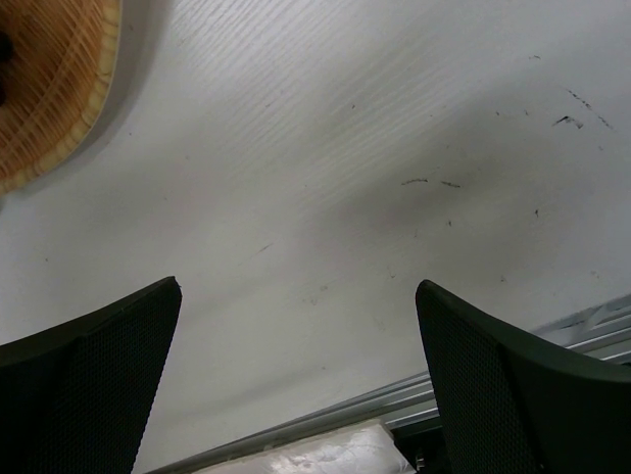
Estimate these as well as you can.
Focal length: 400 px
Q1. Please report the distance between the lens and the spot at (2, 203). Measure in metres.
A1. 0.308 metres

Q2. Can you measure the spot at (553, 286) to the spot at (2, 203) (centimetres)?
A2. 40.9 centimetres

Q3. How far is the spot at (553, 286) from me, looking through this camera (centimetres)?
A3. 26.3 centimetres

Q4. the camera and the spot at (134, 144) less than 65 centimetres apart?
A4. yep

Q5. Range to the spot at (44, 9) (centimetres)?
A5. 22.7 centimetres

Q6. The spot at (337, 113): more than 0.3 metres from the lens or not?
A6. nope

